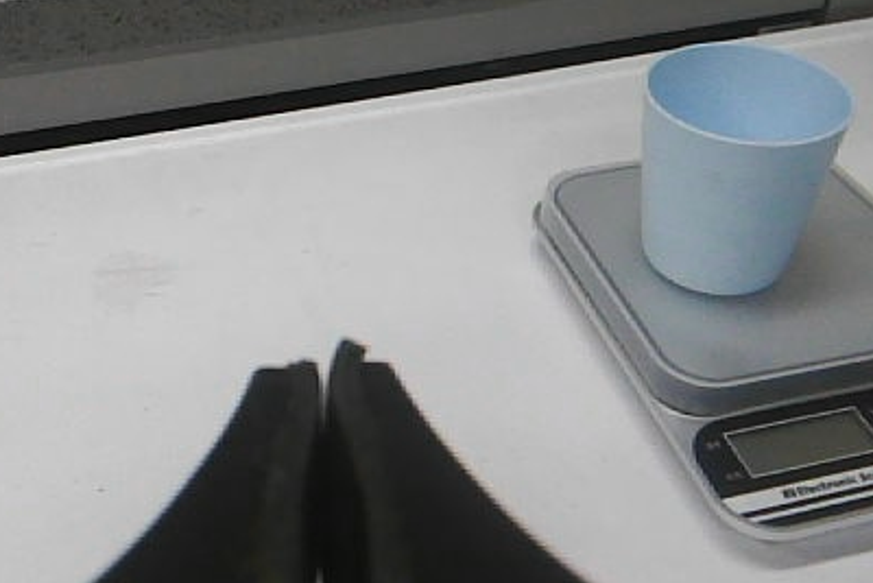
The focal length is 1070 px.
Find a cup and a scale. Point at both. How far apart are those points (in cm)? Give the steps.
Cup: pixel (743, 121), depth ~ 45.2 cm
Scale: pixel (839, 398), depth ~ 41.6 cm
Offset across the image ~ 11.2 cm
Depth offset = 45.2 - 41.6 = 3.6 cm
Total distance = sqrt(offset across the image**2 + depth offset**2) = sqrt(11.2**2 + 3.6**2) = 11.8 cm
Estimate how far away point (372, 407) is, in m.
0.108
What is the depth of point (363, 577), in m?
0.084
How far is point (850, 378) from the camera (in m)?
0.417
